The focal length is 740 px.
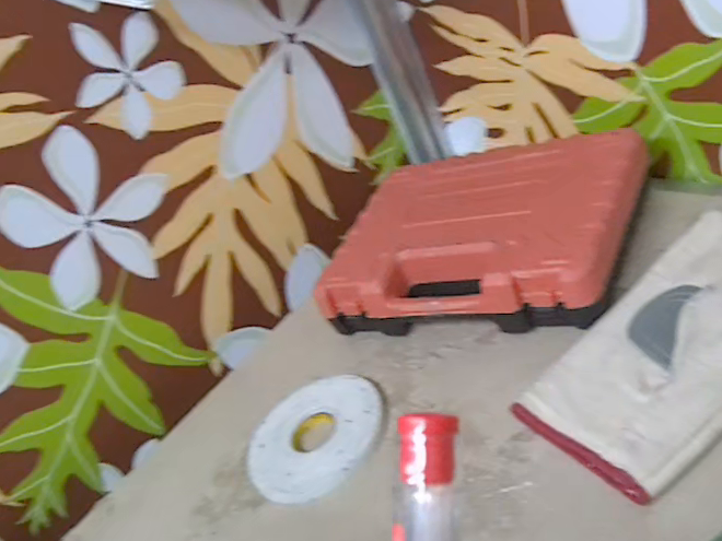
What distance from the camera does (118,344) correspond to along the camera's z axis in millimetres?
723

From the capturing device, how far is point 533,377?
1.788ft

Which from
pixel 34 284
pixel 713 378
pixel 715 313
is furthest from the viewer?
pixel 34 284

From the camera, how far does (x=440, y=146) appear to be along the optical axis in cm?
90.4

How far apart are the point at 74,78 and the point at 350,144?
0.985 ft

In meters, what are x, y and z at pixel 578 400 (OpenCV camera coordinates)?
(0.151, 0.085, 0.496)

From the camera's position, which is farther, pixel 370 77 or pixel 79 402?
pixel 370 77

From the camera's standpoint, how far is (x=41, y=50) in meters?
0.655

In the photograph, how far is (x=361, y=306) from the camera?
0.651 meters

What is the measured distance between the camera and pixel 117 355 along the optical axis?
2.370 ft

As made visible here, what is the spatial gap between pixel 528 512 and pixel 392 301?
228mm

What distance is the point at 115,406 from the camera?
0.725m

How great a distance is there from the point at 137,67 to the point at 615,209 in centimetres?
43.1

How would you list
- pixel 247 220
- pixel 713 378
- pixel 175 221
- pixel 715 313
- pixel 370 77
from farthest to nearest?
pixel 370 77 > pixel 247 220 > pixel 175 221 > pixel 715 313 > pixel 713 378

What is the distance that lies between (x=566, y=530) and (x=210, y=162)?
49.1cm

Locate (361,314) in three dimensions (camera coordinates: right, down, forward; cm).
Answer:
(0.2, 4.0, 65.9)

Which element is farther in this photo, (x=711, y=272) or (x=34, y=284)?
(x=34, y=284)

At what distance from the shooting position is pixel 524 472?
481mm

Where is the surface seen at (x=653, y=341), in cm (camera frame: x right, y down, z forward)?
(20.6, 4.8, 50.4)

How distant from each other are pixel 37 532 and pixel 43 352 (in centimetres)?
16.5

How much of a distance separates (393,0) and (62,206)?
393 mm

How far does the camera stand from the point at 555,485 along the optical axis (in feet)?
1.512
